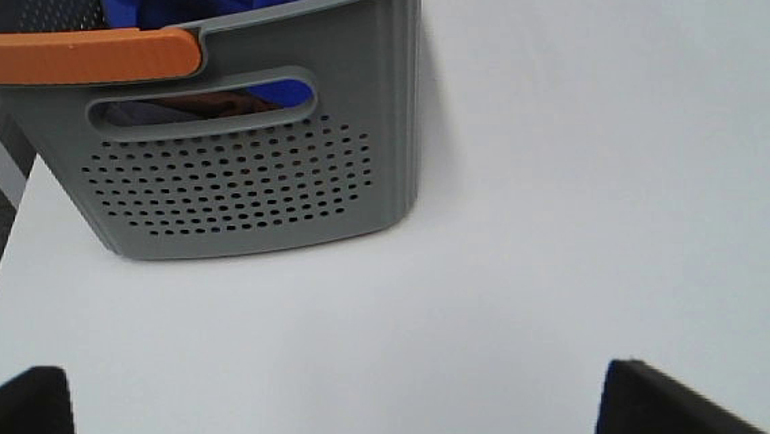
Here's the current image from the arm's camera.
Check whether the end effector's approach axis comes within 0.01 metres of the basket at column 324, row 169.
No

